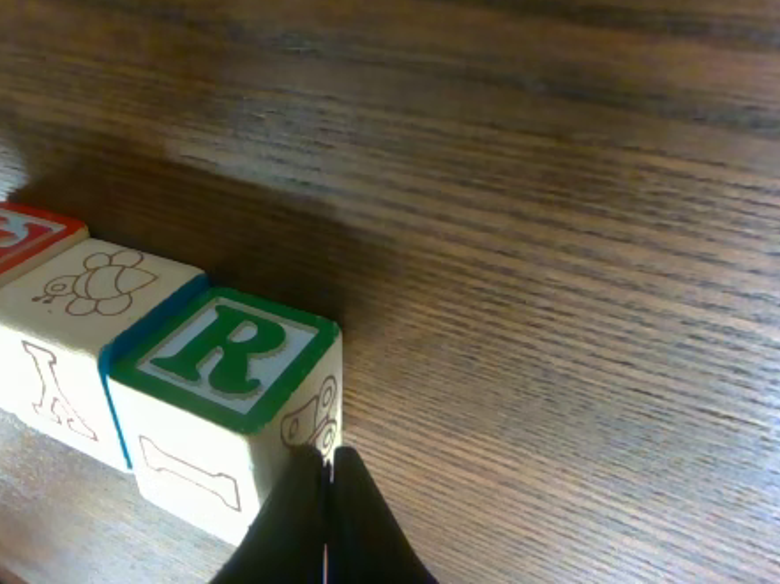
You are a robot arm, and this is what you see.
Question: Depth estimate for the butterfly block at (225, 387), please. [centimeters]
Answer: About 8.7 centimeters

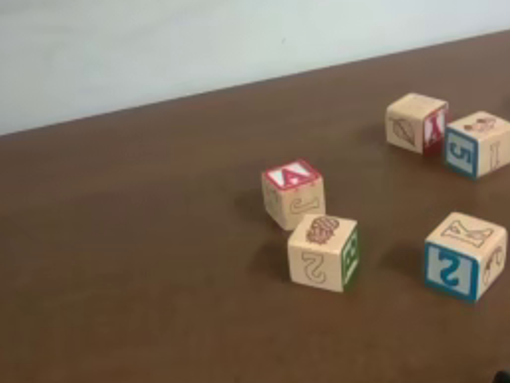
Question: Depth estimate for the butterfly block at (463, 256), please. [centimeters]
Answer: About 32.3 centimeters

